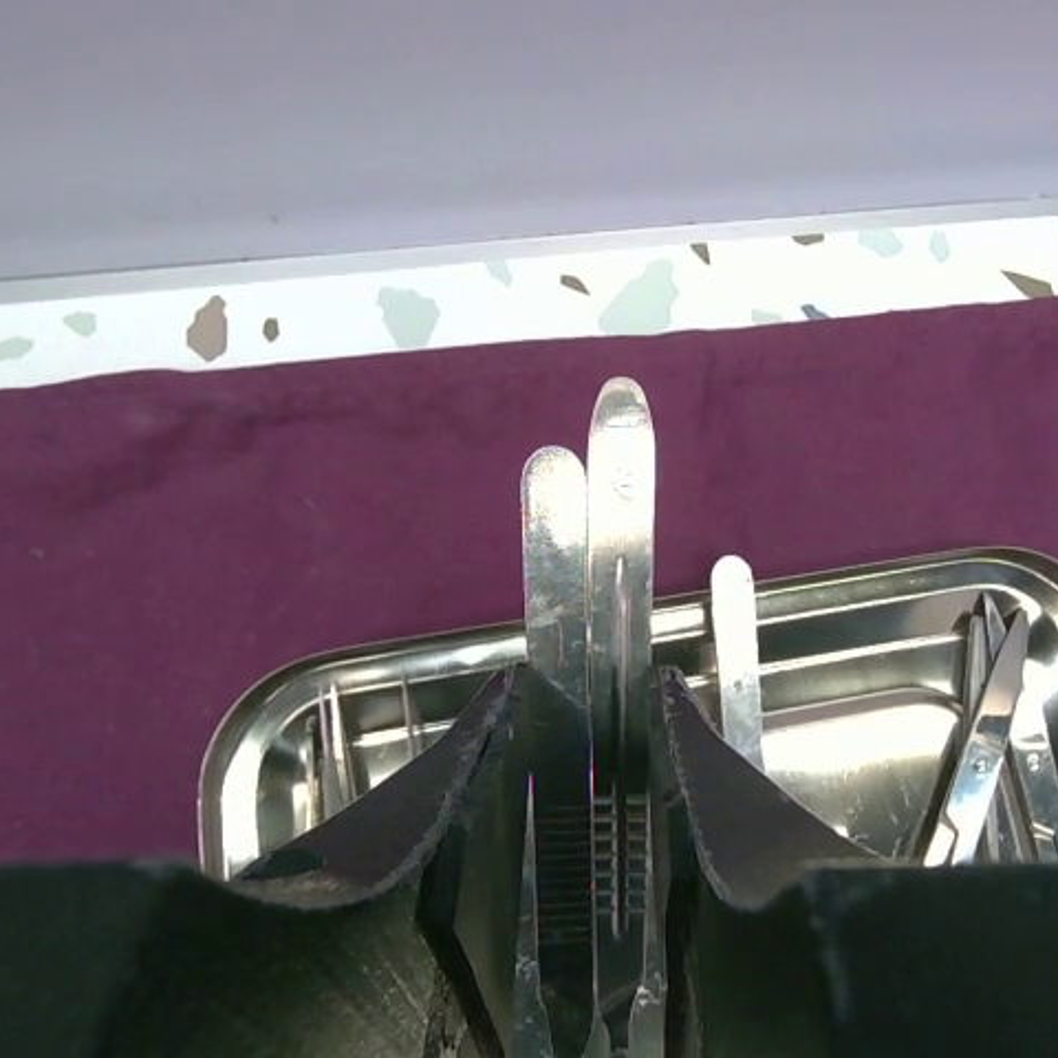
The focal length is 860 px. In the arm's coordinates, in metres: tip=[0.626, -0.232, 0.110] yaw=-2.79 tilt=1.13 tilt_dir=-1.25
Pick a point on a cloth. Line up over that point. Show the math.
Cloth: at (146, 541)
Spot straight below the gripper: (595, 678)
Error right in the image ≈ -0.120 m
Error up in the image ≈ 0.045 m
Image right, in the arm's axes = (cos(yaw), sin(yaw)) = (cos(-2.79), sin(-2.79)) = (-0.939, -0.344)
Image up, in the arm's axes = (-sin(yaw), cos(yaw)) = (0.344, -0.939)
Move = error right × image right + error up × image up = -0.120 × (-0.939, -0.344) + 0.045 × (0.344, -0.939) = (0.128, -0.001) m
New position = tip + move = (0.626, -0.232) + (0.128, -0.001) = (0.754, -0.233) m
Length of the move = √(0.128² + (-0.001)²) = 0.128 m
Lined up before the move (within 0.02 m)? 0.128 ≥ 0.02, so no
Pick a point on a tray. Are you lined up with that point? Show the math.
Tray: at (860, 644)
Spot straight below the gripper: (595, 678)
Error right in the image ≈ 0.075 m
Error up in the image ≈ 0.021 m
Image right, in the arm's axes = (cos(yaw), sin(yaw)) = (cos(-2.79), sin(-2.79)) = (-0.939, -0.344)
Image up, in the arm's axes = (-sin(yaw), cos(yaw)) = (0.344, -0.939)
Move = error right × image right + error up × image up = 0.075 × (-0.939, -0.344) + 0.021 × (0.344, -0.939) = (-0.063, -0.046) m
New position = tip + move = (0.626, -0.232) + (-0.063, -0.046) = (0.563, -0.278) m
Length of the move = √((-0.063)² + (-0.046)²) = 0.078 m
Lined up (within 0.02 m)? 0.078 ≥ 0.02, so no
